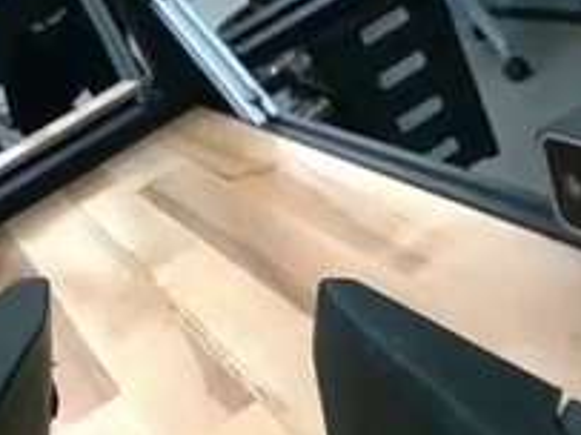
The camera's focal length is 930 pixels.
distance camera to point (30, 221) (metres) = 0.686
distance camera to point (462, 350) (metres) = 0.090
lens-to-point (216, 213) distance (metres) = 0.576
direct distance point (216, 213)–point (313, 4) (metres) = 0.297
direct distance point (30, 221)–point (462, 350) (metres) = 0.633
further back: point (313, 4) or point (273, 201) = point (313, 4)
point (81, 133) distance to camera (metres) = 0.766
distance camera to point (522, 107) (metres) = 2.422
